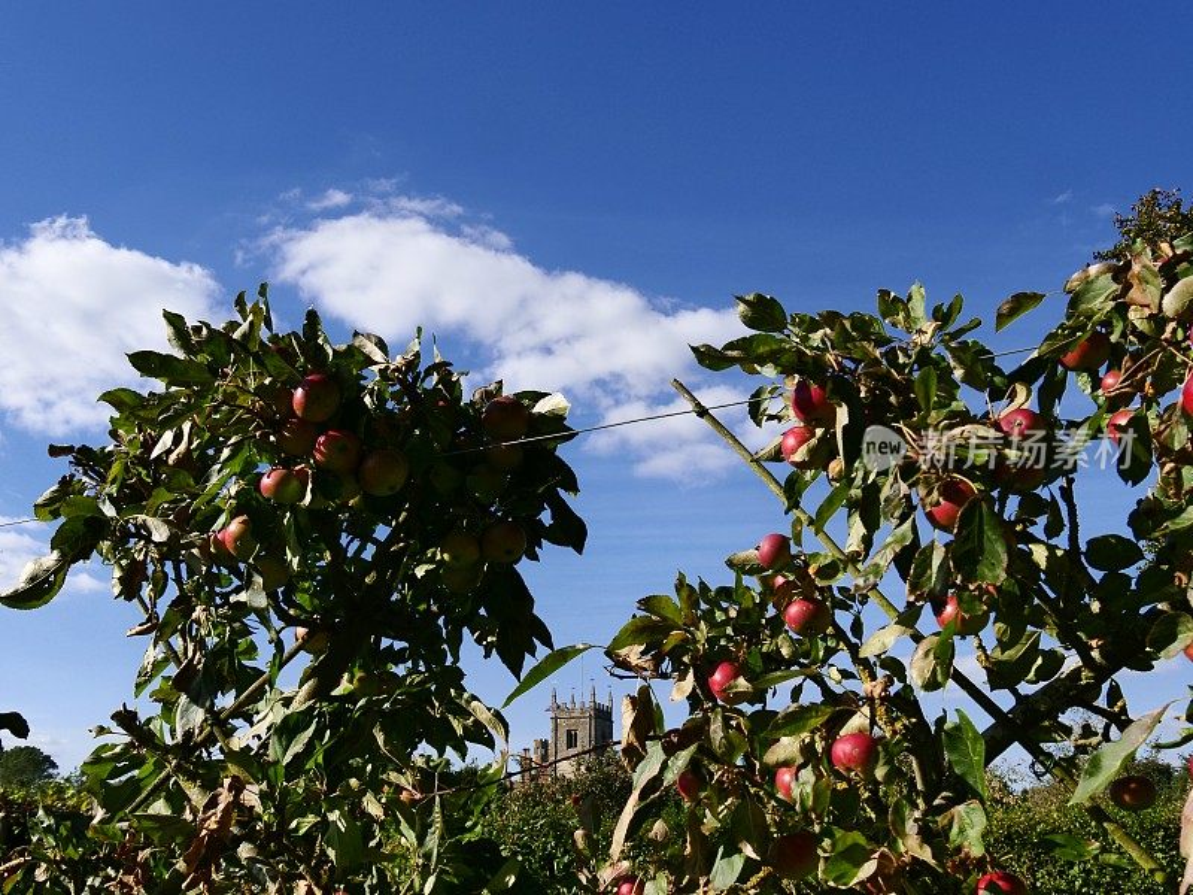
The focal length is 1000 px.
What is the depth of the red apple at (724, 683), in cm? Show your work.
Edges: (736, 663), (713, 696)
Physical span: about 5.9 cm
Span in the image = sqrt((736 - 713)^2 + (696 - 663)^2) = 40 px
Depth = focal length * physical span / span in the image = 1000 * 5.9 / 40 = 147.5 cm
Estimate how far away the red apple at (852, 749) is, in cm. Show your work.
Edges: (829, 752), (876, 752)
Physical span: about 6.3 cm
Span in the image = 876 - 829 = 47 px
Depth = focal length * physical span / span in the image = 1000 * 6.3 / 47 = 134.0 cm
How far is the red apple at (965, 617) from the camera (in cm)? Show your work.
Edges: (936, 616), (989, 616)
Physical span: about 7.1 cm
Span in the image = 989 - 936 = 53 px
Depth = focal length * physical span / span in the image = 1000 * 7.1 / 53 = 134.0 cm
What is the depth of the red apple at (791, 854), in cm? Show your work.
Edges: (794, 832), (794, 878)
Physical span: about 6.6 cm
Span in the image = 878 - 832 = 46 px
Depth = focal length * physical span / span in the image = 1000 * 6.6 / 46 = 143.5 cm
